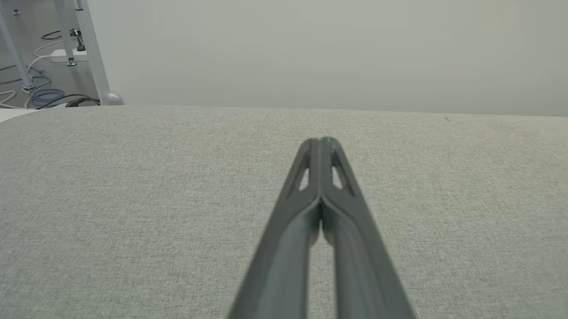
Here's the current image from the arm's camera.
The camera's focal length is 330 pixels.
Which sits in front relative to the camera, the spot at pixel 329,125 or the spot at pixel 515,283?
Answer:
spot at pixel 515,283
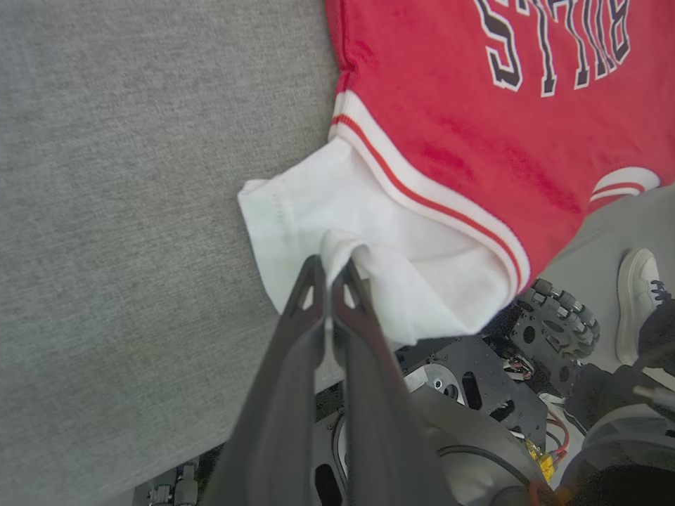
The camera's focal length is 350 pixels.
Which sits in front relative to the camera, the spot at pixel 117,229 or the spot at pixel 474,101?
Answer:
spot at pixel 117,229
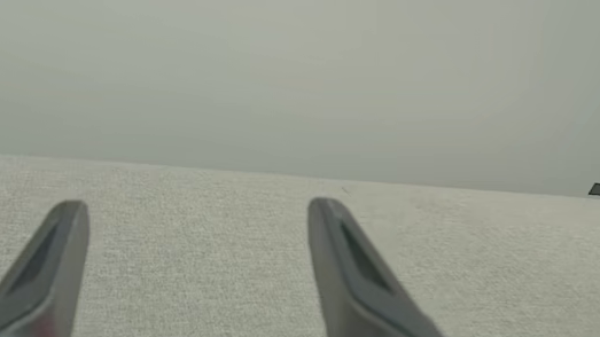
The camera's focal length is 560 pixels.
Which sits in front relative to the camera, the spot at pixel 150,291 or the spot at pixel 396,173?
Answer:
spot at pixel 150,291
